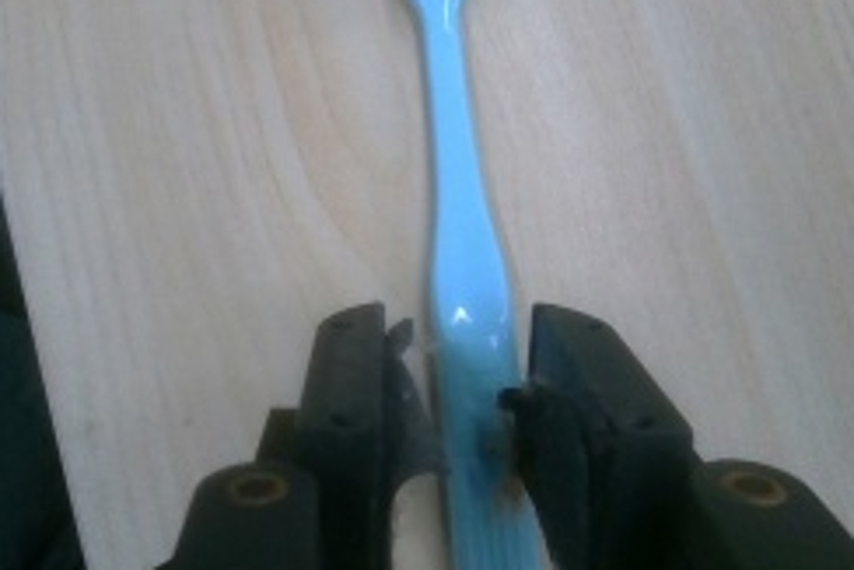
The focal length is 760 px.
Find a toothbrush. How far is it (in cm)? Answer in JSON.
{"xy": [495, 529], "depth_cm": 10.7}
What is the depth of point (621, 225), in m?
0.12
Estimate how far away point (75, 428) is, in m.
0.12
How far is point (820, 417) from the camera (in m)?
0.12
